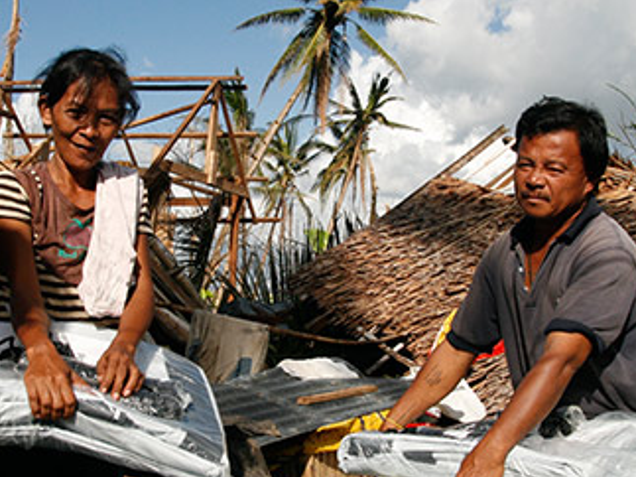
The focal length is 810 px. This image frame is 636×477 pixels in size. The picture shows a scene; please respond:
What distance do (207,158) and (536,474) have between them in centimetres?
830

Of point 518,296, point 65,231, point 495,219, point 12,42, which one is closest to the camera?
point 65,231

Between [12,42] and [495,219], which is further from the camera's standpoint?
[12,42]

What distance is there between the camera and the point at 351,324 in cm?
869

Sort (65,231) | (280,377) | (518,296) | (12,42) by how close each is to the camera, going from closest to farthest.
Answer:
(65,231) < (518,296) < (280,377) < (12,42)

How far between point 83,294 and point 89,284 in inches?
1.2

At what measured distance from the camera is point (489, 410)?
20.7 ft

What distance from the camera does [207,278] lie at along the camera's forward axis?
35.6 ft

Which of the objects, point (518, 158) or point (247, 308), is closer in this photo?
point (518, 158)

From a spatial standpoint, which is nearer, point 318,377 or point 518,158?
point 518,158

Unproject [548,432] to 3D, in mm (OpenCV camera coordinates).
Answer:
(622, 525, 2185)

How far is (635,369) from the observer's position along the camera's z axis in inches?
88.0

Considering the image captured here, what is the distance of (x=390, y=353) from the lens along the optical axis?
8.02m

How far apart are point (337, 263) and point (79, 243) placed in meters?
7.50

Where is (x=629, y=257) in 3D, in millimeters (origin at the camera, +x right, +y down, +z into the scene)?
(838, 52, 2213)

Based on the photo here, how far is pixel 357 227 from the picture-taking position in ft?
38.2

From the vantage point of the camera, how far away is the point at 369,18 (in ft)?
94.5

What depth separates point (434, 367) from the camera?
8.73 ft

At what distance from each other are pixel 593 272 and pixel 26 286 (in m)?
1.46

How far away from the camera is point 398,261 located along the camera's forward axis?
8725 mm

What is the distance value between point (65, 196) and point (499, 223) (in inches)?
261

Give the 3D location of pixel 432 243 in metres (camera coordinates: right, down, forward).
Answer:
(1.20, 0.06, 8.61)

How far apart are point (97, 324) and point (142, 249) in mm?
246
